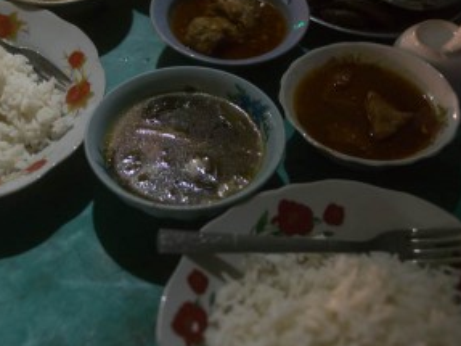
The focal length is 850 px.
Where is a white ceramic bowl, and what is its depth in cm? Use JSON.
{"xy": [182, 84], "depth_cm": 60.3}
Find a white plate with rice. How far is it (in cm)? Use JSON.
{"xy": [346, 309], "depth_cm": 47.8}
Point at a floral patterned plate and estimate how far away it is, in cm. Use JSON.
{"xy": [346, 222], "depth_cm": 52.6}
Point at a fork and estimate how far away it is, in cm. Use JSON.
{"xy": [387, 243], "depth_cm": 51.6}
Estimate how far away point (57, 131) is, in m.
0.580
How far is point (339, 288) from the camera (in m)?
0.488
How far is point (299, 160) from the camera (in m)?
0.597
